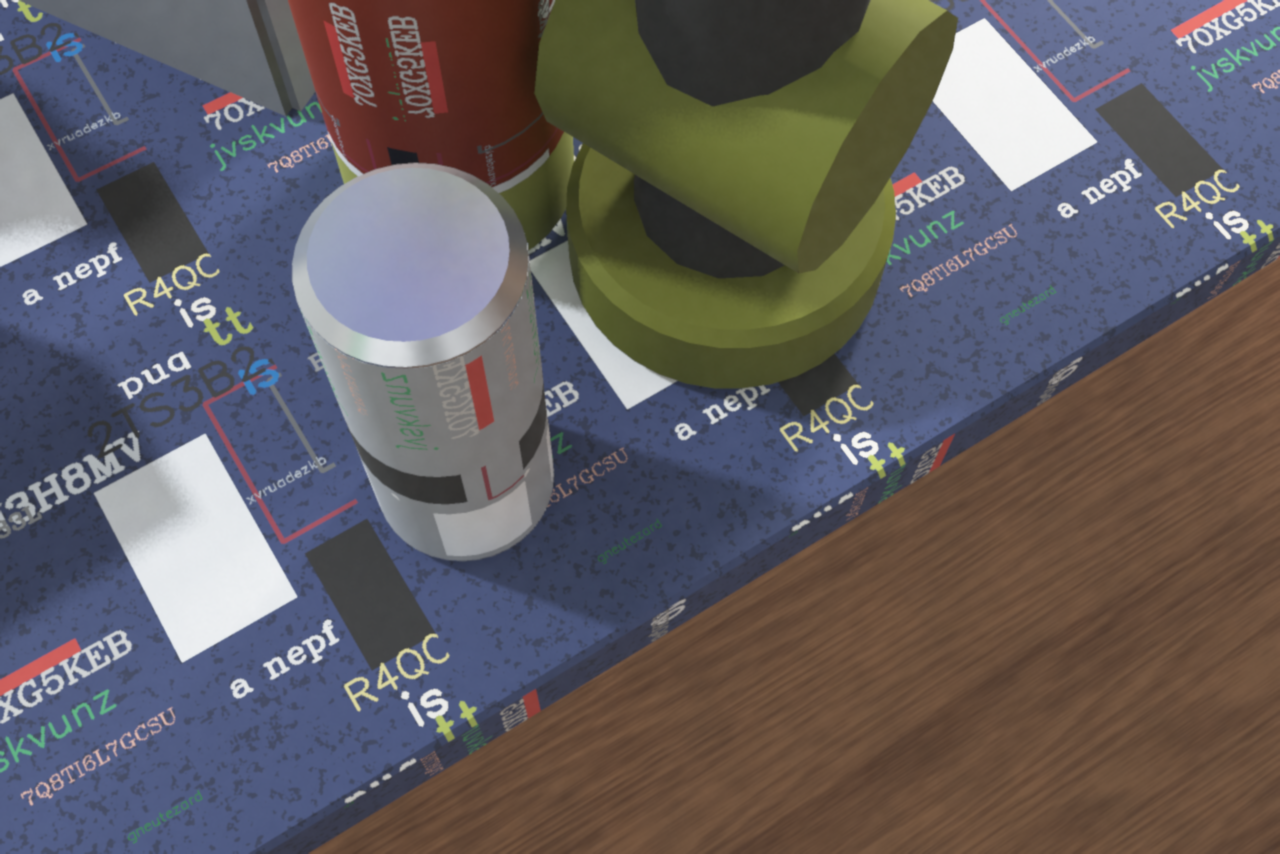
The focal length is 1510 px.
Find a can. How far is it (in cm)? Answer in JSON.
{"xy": [432, 353], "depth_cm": 32.7}
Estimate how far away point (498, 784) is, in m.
1.356
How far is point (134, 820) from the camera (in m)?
0.414
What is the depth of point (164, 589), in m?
0.442
